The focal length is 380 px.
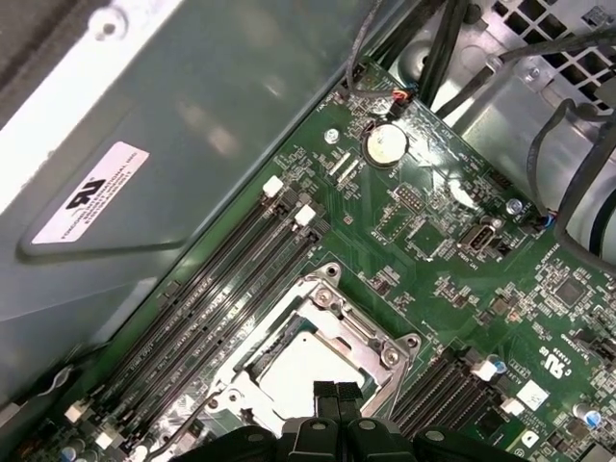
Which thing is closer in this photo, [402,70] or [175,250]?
[175,250]

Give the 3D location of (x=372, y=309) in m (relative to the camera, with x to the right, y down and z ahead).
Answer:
(0.033, 0.038, 0.198)

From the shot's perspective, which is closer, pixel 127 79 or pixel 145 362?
pixel 127 79

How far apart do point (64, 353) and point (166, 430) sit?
0.219ft

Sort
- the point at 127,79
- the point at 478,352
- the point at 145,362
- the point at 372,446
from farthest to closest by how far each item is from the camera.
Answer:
the point at 145,362
the point at 478,352
the point at 372,446
the point at 127,79

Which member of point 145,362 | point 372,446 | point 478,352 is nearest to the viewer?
point 372,446

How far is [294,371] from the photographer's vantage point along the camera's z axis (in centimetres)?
19.1

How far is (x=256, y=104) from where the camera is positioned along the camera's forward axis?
13.4 cm

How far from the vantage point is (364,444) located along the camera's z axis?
3.81 inches

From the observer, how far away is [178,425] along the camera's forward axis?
0.200 m

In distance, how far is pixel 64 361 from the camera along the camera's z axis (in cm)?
18.3

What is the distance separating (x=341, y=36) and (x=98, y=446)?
0.236m

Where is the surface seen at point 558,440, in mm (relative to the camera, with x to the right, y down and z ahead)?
(131, 106, 196)

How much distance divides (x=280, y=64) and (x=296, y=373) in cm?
14.2

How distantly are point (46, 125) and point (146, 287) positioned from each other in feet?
0.526

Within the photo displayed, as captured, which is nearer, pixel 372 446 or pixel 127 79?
pixel 127 79

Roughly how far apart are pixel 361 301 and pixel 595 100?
161 mm

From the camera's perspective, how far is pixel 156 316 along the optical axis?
0.651 ft

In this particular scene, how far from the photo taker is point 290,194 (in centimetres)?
18.0

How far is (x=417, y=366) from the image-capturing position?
19.8 cm

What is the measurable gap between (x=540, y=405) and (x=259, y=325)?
15.3 centimetres

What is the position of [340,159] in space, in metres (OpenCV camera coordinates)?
(0.017, -0.040, 0.196)

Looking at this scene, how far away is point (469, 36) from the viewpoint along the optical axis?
0.211 metres
